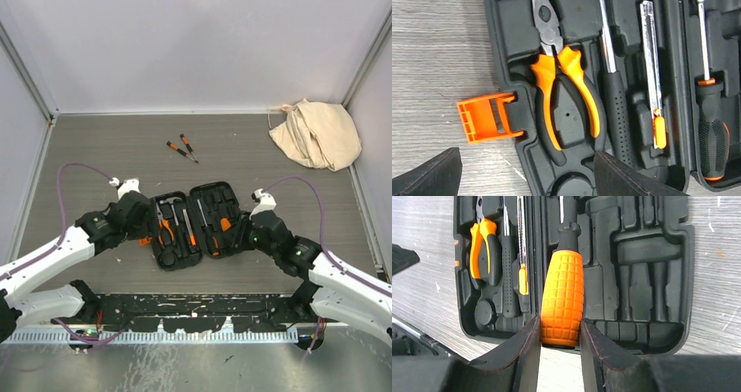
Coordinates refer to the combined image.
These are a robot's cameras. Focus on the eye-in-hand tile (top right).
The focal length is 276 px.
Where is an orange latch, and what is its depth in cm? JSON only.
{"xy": [487, 117], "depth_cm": 22.8}
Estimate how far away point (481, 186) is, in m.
0.248
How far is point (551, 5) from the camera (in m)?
0.200
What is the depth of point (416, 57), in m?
0.213
